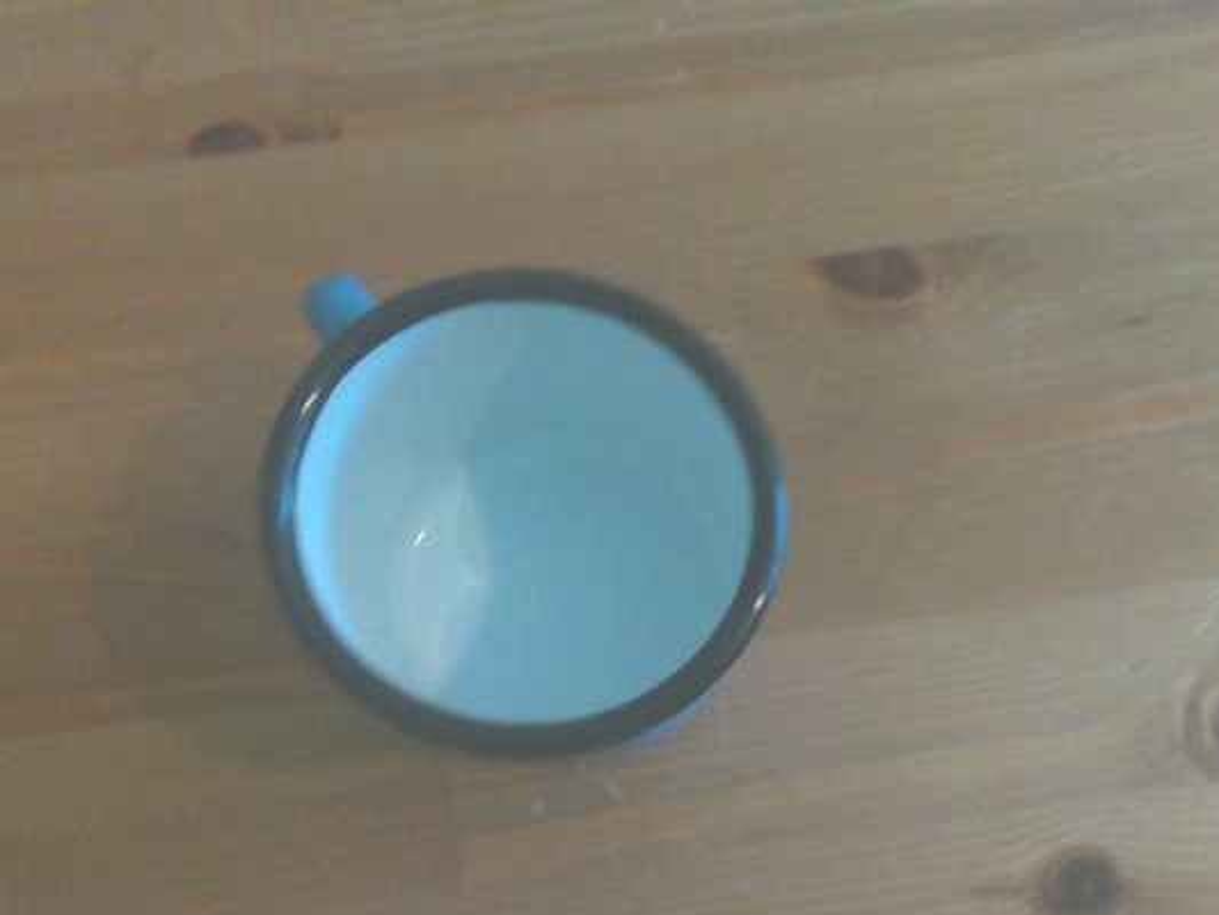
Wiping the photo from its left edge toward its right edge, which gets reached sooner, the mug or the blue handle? the blue handle
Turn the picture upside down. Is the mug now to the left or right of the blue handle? left
